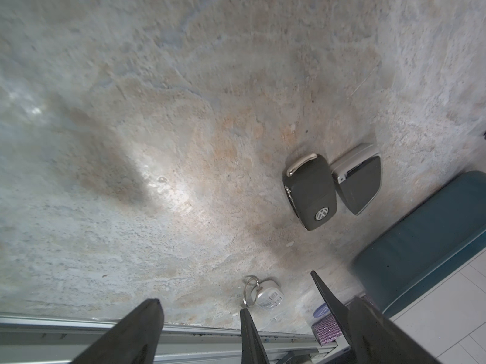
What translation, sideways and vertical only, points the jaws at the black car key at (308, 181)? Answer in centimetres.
3.3cm right and 3.3cm up to line up with the black car key at (308, 181).
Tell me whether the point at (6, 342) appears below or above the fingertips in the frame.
In the frame, the point at (6, 342) is below the fingertips.
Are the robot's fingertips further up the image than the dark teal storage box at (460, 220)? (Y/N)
N.
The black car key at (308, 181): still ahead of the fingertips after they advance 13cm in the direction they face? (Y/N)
N.
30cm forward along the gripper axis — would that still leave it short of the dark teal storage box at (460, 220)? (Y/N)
N.
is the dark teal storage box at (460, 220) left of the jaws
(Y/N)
N.
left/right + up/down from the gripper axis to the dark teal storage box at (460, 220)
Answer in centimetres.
Aligning the claw with the dark teal storage box at (460, 220) in the end effector's frame takes 24.8cm right and 5.4cm down.
